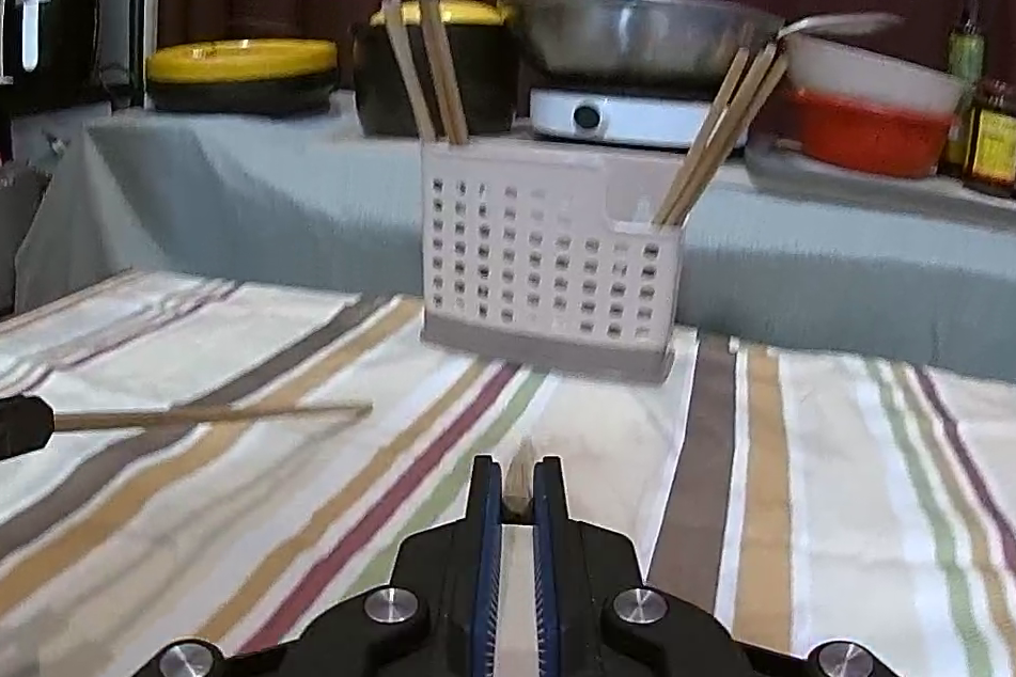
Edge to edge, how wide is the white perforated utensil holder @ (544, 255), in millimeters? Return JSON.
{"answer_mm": 183}
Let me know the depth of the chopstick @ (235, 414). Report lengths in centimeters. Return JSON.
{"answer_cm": 37}
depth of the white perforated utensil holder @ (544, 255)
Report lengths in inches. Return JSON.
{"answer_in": 17}
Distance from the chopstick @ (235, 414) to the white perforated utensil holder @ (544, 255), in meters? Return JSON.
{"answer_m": 0.22}
